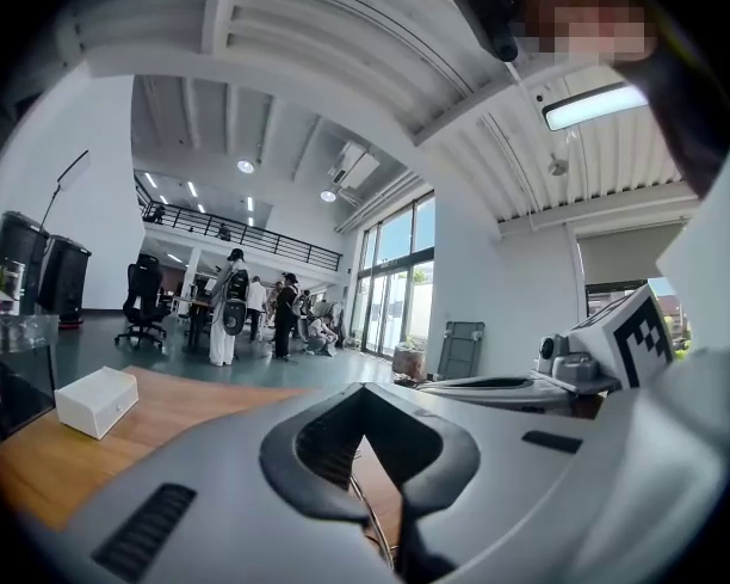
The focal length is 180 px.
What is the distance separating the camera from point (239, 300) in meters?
2.026

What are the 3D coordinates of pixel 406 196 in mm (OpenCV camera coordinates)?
(1166, -2698, 4714)

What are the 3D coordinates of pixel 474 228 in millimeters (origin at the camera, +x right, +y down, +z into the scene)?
(1953, -1139, 2878)

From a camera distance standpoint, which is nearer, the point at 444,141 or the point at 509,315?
the point at 444,141

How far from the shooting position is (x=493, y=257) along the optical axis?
2.525m

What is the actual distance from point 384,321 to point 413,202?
350.8cm

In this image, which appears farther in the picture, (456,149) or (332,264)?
(332,264)

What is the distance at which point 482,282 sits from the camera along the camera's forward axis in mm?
2608

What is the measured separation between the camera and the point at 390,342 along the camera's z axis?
14.823ft

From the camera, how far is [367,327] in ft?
17.680

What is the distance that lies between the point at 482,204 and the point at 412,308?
269.0 cm

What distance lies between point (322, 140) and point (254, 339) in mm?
6025

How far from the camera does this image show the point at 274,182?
593.3cm

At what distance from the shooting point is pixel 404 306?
171.04 inches

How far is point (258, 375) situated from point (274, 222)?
592.9 cm

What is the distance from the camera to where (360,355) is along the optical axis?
15.428ft

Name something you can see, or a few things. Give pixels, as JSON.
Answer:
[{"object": "white box", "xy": [97, 401]}]

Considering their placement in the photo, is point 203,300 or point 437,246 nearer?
point 203,300
